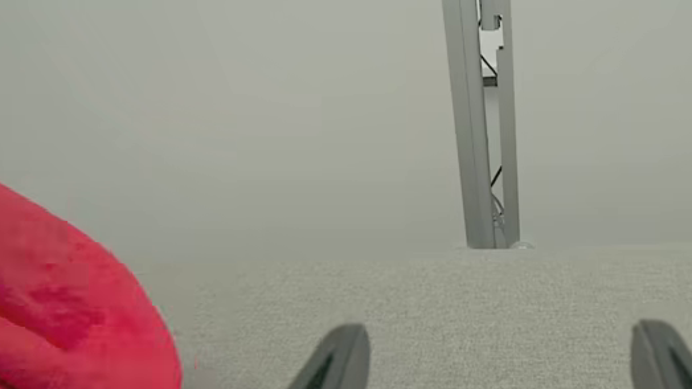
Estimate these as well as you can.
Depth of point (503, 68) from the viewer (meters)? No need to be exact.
0.69 m
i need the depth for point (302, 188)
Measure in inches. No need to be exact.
31 in
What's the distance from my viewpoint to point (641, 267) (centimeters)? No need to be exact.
41 cm
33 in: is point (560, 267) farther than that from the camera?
no
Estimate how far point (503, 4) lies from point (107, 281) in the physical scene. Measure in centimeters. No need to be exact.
51 cm
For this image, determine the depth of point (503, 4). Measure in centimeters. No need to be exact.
67 cm
